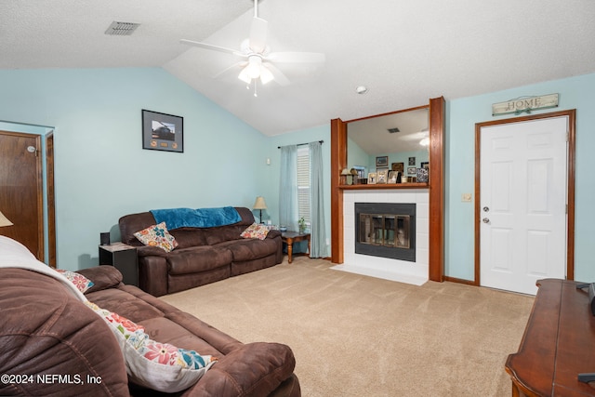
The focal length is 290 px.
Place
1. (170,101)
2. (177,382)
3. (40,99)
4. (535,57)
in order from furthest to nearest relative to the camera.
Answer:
(170,101) → (40,99) → (535,57) → (177,382)

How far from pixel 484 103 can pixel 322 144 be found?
249 cm

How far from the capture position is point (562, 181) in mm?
3232

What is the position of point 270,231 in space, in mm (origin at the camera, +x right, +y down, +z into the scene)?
(-470, 573, 5027)

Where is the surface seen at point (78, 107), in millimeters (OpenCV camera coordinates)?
(-2839, -1181, 3807)

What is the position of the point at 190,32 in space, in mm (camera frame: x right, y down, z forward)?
(-1208, -1872, 3303)

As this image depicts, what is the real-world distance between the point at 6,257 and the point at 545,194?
4461mm

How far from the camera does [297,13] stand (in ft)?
9.77

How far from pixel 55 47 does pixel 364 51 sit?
331 cm

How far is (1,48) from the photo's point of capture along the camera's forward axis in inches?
111

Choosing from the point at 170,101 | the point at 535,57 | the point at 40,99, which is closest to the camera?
the point at 535,57

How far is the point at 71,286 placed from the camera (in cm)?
108

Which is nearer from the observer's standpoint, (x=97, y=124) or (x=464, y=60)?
(x=464, y=60)

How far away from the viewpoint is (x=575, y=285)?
1.83 meters

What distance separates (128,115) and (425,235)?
460cm

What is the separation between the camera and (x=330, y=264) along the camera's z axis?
16.3 feet

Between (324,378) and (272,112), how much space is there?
14.1 feet

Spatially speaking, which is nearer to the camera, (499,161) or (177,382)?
(177,382)

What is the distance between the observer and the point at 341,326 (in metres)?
2.68

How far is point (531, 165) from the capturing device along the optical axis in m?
3.42

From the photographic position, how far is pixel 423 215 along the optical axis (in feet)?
13.7

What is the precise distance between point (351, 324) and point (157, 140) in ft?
12.6

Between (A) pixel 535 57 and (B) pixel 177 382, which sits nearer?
(B) pixel 177 382
